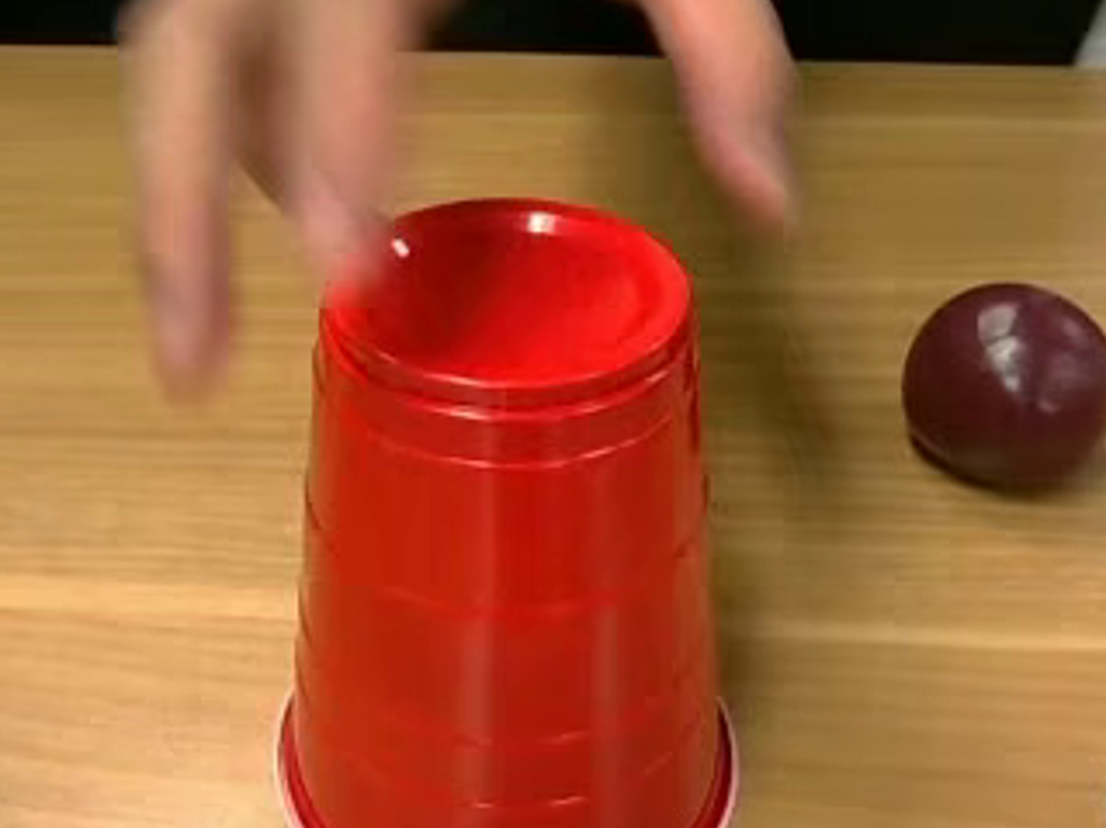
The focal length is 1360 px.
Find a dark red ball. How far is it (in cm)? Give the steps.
Position in the image: (1010, 368)
Edges: (1010, 285), (1010, 486)
Size in pixels = 486 − 285 = 201 px
Real size ≈ 5.1 cm
Depth = focal length × real size / size in pixels = 1360 × 5.1 / 201 = 34.5 cm
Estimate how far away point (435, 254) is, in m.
0.24
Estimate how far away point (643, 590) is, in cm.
22.5
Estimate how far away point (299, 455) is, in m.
0.37
